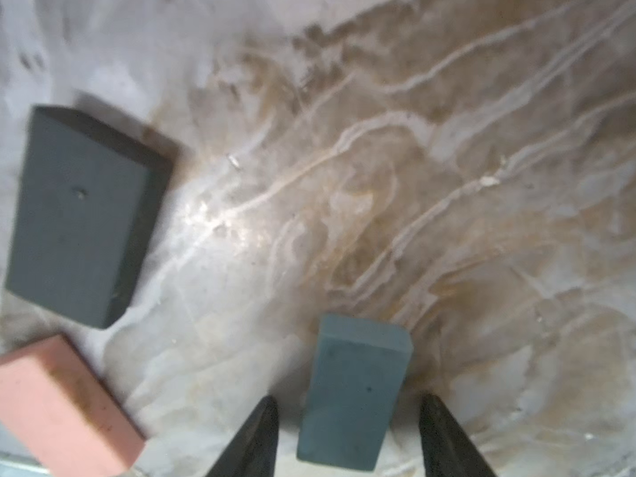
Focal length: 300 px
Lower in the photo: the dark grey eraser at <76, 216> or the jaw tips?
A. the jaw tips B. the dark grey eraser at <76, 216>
A. the jaw tips
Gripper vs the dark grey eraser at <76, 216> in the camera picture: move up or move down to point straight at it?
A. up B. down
A. up
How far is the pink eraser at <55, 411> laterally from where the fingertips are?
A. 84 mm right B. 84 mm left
B. 84 mm left
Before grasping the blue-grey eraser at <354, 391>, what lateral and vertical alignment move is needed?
0 mm right; 17 mm up.
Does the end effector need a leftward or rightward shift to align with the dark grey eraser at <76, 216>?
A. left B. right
A. left
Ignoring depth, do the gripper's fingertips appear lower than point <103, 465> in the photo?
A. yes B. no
B. no
